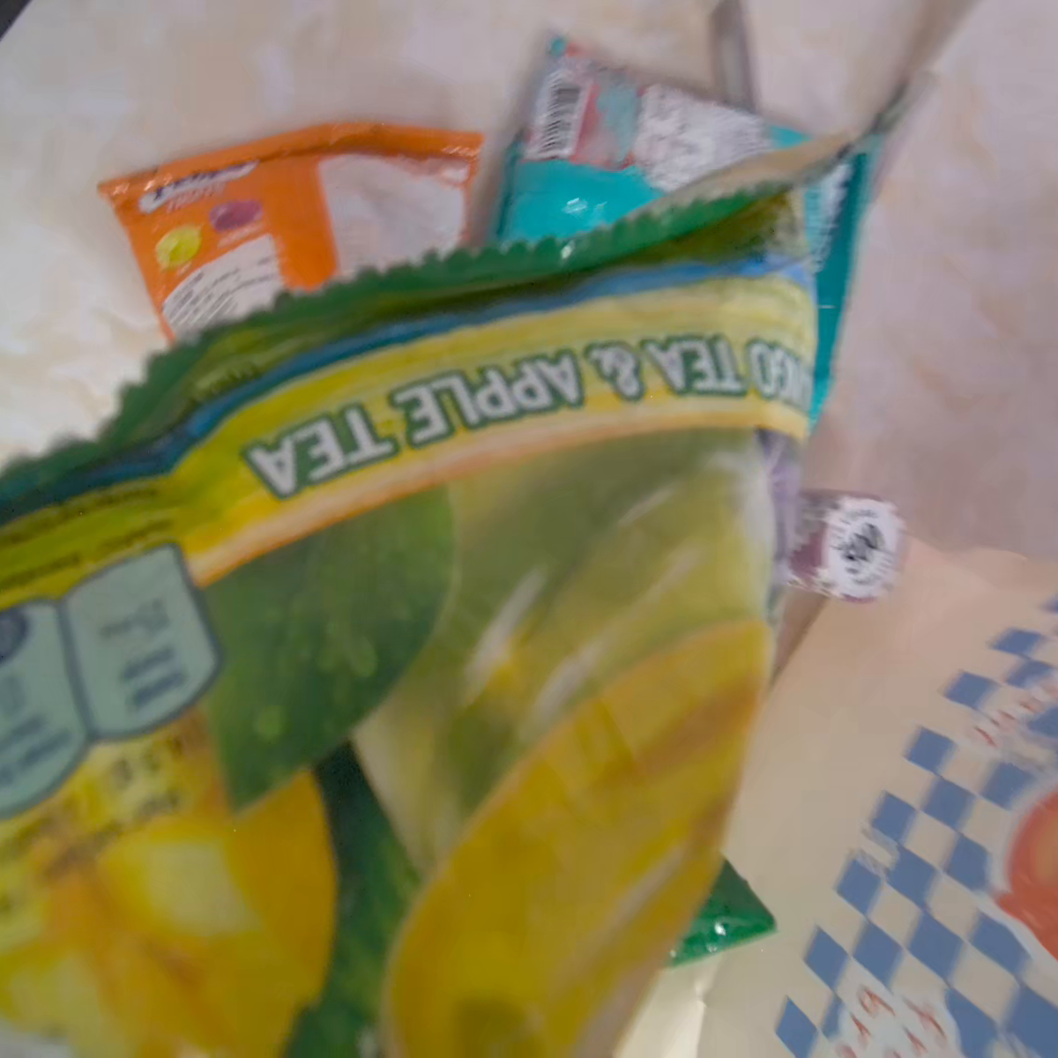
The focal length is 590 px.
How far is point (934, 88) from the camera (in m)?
0.298
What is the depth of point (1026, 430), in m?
0.323
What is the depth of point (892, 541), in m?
0.221
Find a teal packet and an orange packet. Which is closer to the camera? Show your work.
Teal packet: at (620, 137), depth ≈ 22.7 cm
Orange packet: at (261, 218), depth ≈ 19.5 cm
Comparison: 19.5 < 22.7
Answer: orange packet
